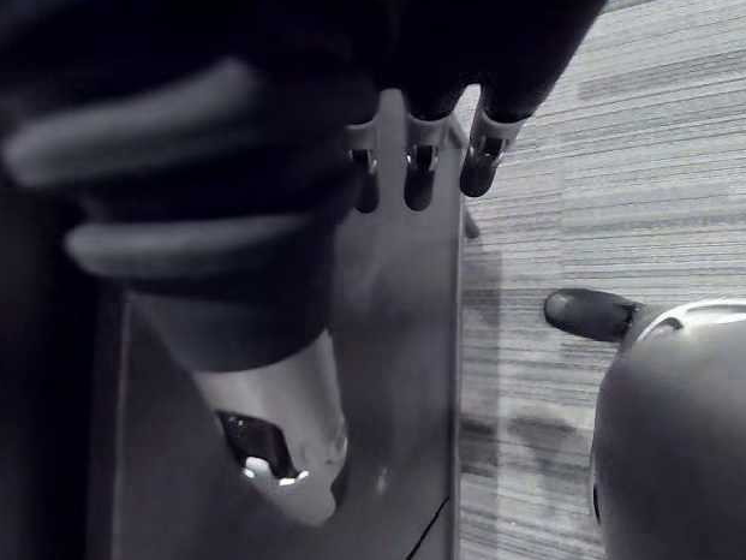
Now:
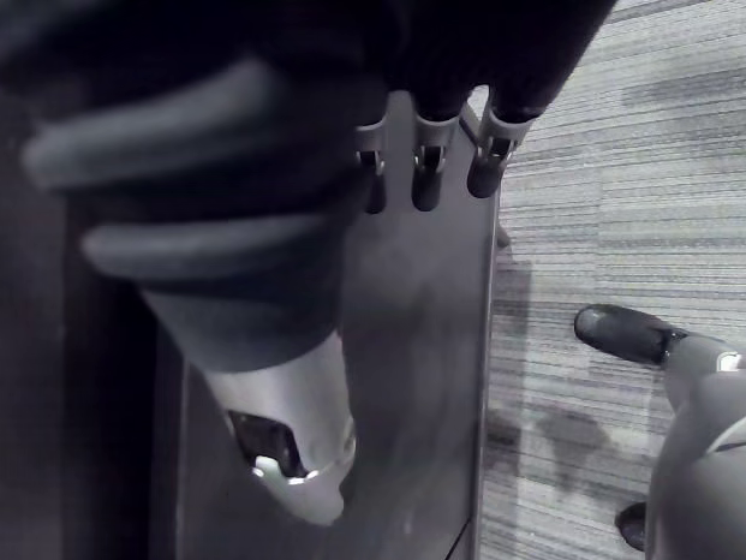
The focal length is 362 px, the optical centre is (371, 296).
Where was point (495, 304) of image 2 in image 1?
[468, 295]
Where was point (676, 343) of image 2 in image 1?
[638, 318]
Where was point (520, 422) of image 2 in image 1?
[497, 410]
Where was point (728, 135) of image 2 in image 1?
[678, 122]
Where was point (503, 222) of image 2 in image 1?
[474, 214]
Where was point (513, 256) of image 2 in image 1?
[484, 246]
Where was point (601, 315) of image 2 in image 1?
[568, 298]
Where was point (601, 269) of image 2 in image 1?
[566, 255]
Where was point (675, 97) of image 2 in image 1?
[627, 90]
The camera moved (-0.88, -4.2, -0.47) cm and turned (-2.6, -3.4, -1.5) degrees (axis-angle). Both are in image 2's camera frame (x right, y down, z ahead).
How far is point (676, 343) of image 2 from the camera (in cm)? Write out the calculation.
Match in image 1: (638, 318)
Lens distortion: small
With the camera's turn undone = (638, 318) rotated by (2.6, 3.4, 1.5) degrees = (672, 310)
Parallax in y = 310 − 343 = -33 px
Pixels from centre = 310 − 296 = 14 px
Depth = (focal length × move down − pixels from centre × move ahead) ÷ parallax = (362 × (-4.2) − 14 × (-0.47)) ÷ (-33) = (-1520.4 − (-6.58)) ÷ (-33) = -1513.82 ÷ (-33) = 45.9 cm
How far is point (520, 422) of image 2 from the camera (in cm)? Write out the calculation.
Match in image 1: (497, 410)
Lens distortion: small
With the camera's turn undone = (497, 410) rotated by (2.6, 3.4, 1.5) degrees = (517, 398)
Parallax in y = 398 − 422 = -24 px
Pixels from centre = 398 − 296 = 102 px
Depth = (focal length × move down − pixels from centre × move ahead) ÷ parallax = (362 × (-4.2) − 102 × (-0.47)) ÷ (-24) = (-1520.4 − (-47.94)) ÷ (-24) = -1472.46 ÷ (-24) = 61.4 cm
